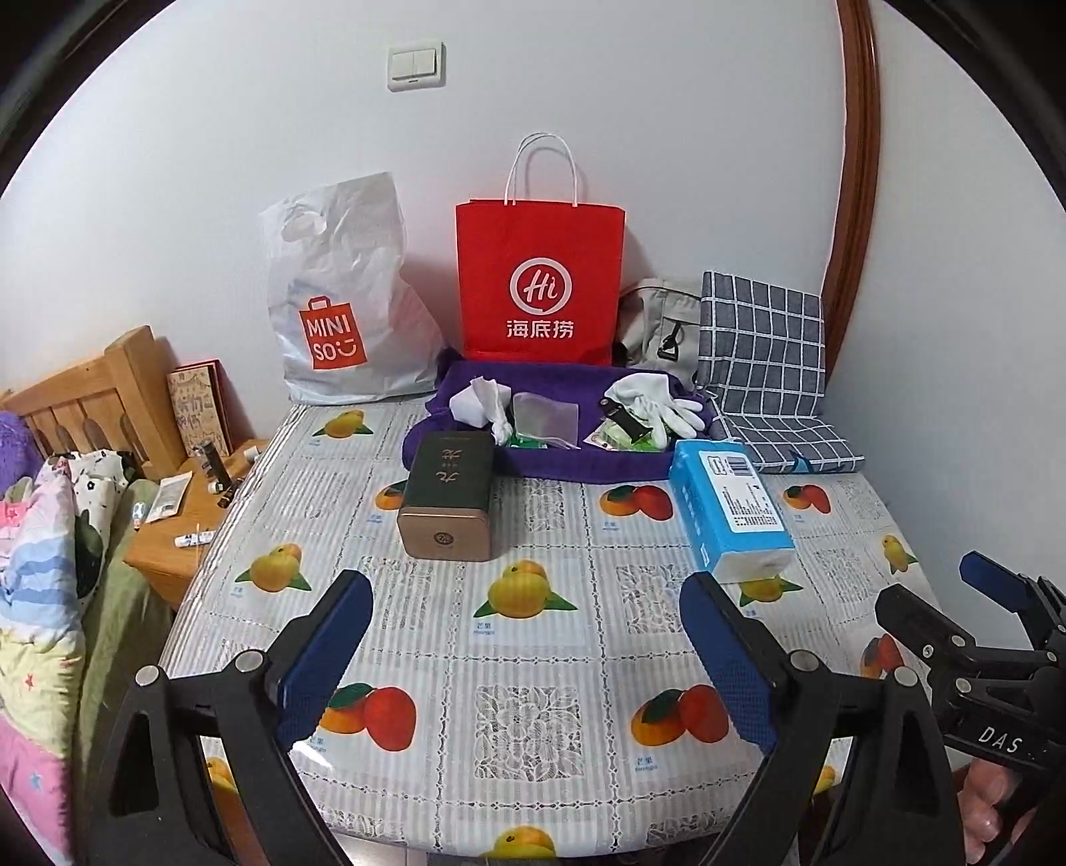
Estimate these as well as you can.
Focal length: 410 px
the dark tin box near (450,497) compared to the beige bag near (660,327), nearer:
The dark tin box
the white Miniso bag near (340,300)/the grey checked cloth bag near (767,360) farther from lens:
The grey checked cloth bag
point-to-point distance the purple towel near (553,460)–the wooden nightstand near (180,527):
71 cm
the dark tin box near (450,497) span across:
8 cm
